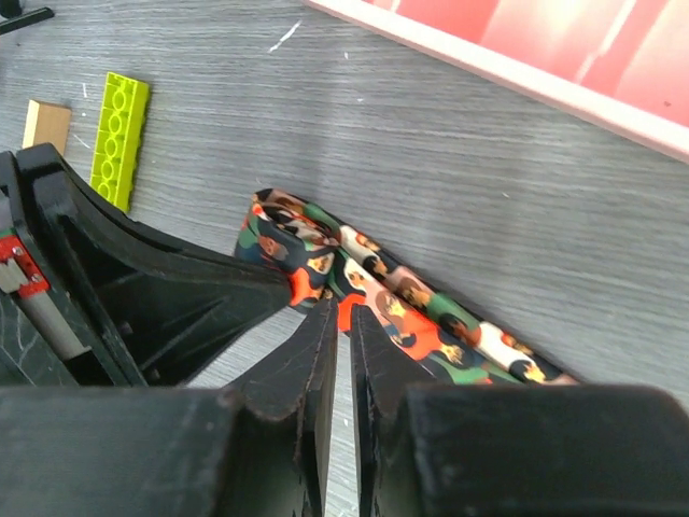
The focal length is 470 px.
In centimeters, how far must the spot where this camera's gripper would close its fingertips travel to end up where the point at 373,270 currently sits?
8.8

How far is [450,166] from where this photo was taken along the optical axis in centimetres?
21.7

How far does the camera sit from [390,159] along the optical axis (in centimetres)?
23.1

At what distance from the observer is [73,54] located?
35.3cm

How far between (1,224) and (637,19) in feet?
0.74

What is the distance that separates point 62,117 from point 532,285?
14.04 inches

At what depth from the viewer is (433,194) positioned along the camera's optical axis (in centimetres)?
22.2

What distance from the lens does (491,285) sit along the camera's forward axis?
8.35 inches

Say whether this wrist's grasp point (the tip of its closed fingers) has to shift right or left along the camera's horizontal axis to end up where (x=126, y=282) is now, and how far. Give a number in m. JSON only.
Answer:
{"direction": "left", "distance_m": 0.078}

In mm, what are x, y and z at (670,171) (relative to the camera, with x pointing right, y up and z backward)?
(125, 33, -175)

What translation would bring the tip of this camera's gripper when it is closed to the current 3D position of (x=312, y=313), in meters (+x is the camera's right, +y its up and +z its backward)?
(-0.008, 0.002, 0.018)

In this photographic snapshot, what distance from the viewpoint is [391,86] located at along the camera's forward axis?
22.8 cm

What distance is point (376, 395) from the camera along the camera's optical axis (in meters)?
0.07

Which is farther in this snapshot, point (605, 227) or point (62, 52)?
point (62, 52)

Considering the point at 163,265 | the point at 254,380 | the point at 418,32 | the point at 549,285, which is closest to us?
the point at 254,380

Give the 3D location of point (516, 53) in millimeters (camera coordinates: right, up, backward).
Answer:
(73, 87, -196)

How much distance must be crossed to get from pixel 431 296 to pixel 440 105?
0.09 metres

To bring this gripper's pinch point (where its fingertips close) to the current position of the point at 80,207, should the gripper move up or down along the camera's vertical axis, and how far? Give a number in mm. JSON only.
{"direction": "up", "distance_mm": 33}

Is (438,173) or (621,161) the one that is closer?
(621,161)

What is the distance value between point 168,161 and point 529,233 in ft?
0.76

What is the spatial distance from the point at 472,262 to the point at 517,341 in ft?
0.13

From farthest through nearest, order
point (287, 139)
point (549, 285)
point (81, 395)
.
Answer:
point (287, 139)
point (549, 285)
point (81, 395)

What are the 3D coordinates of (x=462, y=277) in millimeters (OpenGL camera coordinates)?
(56, -9, -219)

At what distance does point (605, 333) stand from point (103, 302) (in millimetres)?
195

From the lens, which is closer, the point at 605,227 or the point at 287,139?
the point at 605,227

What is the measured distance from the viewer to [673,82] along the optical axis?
0.558 ft

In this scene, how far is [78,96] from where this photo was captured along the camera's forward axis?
0.35 m
